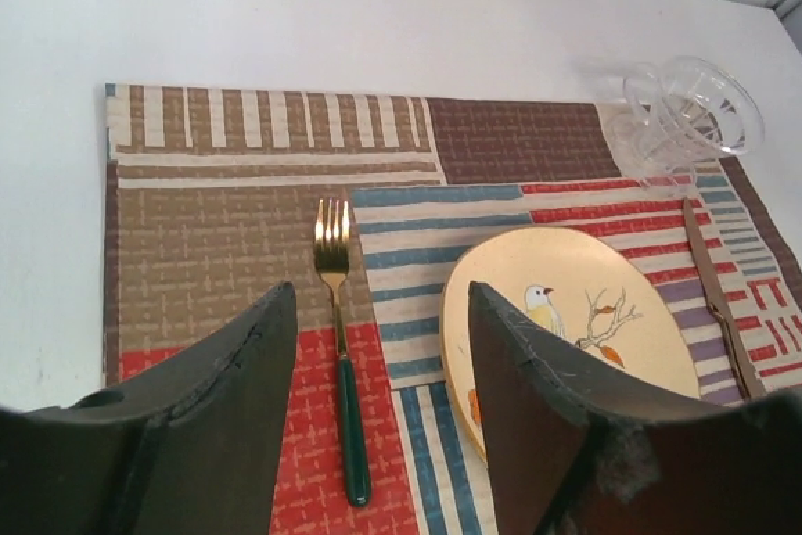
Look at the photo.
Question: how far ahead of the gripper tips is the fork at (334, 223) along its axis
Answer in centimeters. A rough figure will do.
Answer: 17

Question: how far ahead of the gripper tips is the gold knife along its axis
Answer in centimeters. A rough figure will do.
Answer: 11

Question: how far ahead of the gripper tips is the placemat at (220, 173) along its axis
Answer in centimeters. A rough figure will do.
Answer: 19

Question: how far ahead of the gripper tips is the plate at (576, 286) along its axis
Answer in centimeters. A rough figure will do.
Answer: 15

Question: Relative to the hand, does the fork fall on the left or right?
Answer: left

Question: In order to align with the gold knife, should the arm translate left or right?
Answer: right

